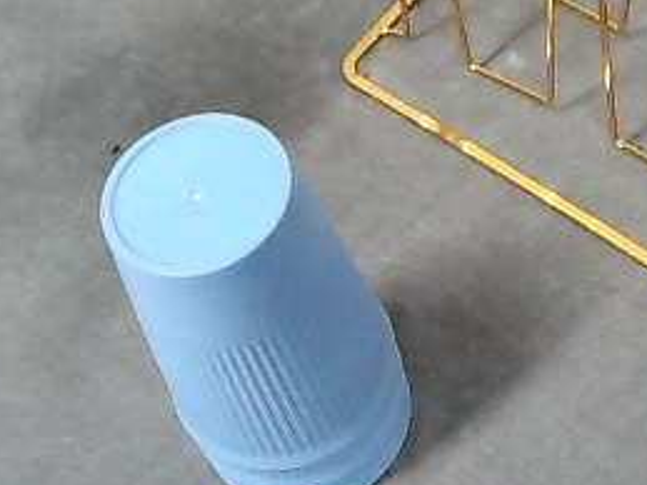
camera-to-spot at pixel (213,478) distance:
42.8 cm
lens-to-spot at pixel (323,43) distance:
54.3 cm
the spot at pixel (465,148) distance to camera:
49.0 cm
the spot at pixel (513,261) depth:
45.7 cm
